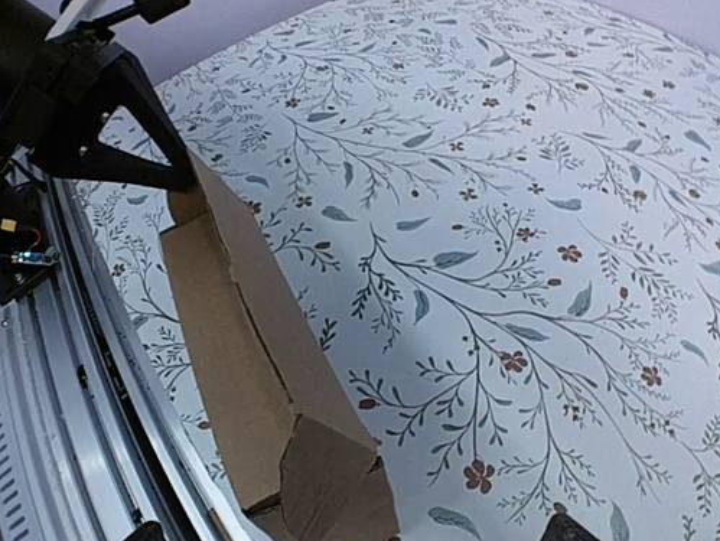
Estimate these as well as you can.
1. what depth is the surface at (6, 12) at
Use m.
0.178 m.
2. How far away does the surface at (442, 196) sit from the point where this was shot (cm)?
38.0 cm.
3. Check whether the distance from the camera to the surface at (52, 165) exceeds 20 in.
No.
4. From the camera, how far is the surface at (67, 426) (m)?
0.304 m.
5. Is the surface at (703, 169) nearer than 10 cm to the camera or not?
No.
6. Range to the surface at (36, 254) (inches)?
15.9 in.
